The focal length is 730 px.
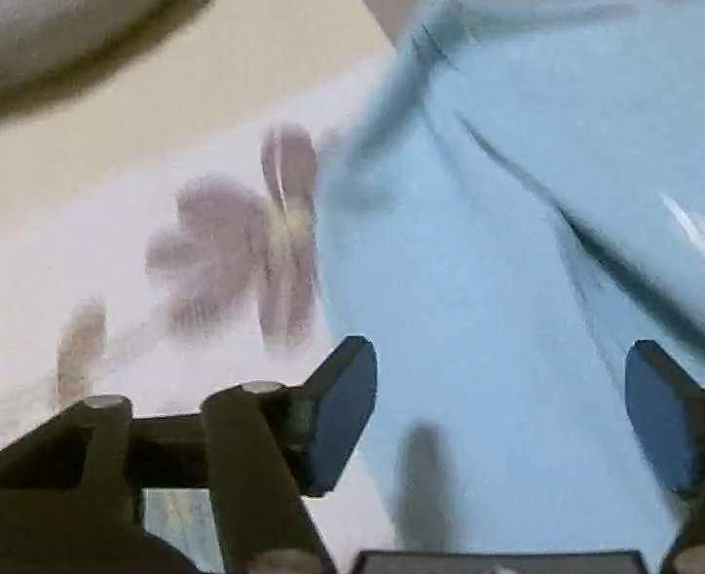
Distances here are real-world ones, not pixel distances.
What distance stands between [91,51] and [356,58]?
0.151 meters

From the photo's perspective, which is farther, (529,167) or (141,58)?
(141,58)

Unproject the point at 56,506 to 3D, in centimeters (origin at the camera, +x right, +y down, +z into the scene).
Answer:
(-3.4, 2.5, 7.4)

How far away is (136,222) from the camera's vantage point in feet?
0.932

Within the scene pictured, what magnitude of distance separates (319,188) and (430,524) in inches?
5.10

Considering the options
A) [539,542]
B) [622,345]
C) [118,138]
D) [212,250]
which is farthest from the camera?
[118,138]

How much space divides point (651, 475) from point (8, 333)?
0.758 feet

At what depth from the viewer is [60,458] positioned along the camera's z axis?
0.306 feet

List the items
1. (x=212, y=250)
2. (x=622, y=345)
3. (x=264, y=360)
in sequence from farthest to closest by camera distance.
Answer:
(x=212, y=250), (x=264, y=360), (x=622, y=345)

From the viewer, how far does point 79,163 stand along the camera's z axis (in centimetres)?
31.4

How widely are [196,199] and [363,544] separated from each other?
154 millimetres

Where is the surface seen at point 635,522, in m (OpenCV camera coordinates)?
(0.070, 0.063, 0.172)

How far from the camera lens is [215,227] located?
27.3 centimetres

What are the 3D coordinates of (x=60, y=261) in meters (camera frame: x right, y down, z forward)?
(-0.119, -0.007, 0.280)

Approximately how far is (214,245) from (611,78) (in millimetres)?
167

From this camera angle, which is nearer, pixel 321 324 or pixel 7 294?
pixel 321 324

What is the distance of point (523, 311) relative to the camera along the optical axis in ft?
0.709

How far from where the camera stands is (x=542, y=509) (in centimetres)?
18.1

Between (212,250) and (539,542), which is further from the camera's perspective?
(212,250)

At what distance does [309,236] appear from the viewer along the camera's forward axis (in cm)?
26.0

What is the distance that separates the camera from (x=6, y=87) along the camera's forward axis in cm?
35.2

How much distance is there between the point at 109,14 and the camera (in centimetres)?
34.5

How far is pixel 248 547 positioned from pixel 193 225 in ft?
0.709
